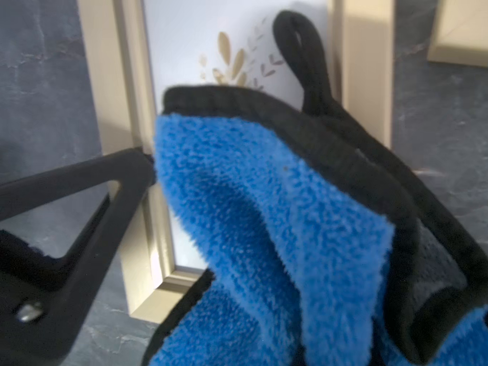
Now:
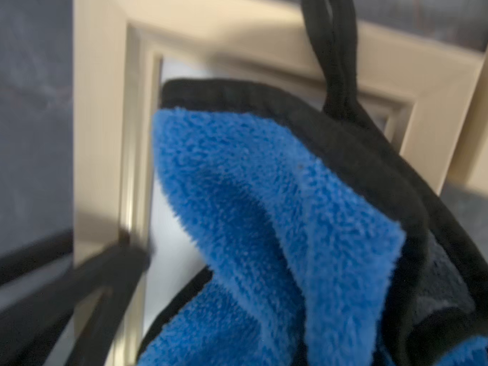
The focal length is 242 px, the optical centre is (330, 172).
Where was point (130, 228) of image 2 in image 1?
[141, 139]
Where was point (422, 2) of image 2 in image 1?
out of view
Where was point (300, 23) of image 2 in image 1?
out of view
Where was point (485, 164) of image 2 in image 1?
out of view
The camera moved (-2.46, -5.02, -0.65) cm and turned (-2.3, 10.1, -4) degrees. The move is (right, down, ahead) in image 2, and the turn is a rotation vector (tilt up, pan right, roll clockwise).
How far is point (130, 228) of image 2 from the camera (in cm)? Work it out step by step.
Match in image 1: (141, 139)
Lens distortion: small
Without the rotation = (141, 139) rotated by (2.3, -10.1, 4) degrees = (62, 105)
Parallax in y = 105 - 228 = -123 px
Pixels from centre = 105 - 172 = -67 px
Depth = (focal length × move down - pixels from centre × move ahead) / parallax = (242 × (-5.02) - (-67) × (-0.65)) / (-123) = (-1214.84 - 43.55) / (-123) = -1258.39 / (-123) = 10.2 cm
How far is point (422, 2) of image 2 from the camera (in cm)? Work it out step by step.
Match in image 1: out of view, so can't triangulate
Estimated depth ≈ 9.6 cm
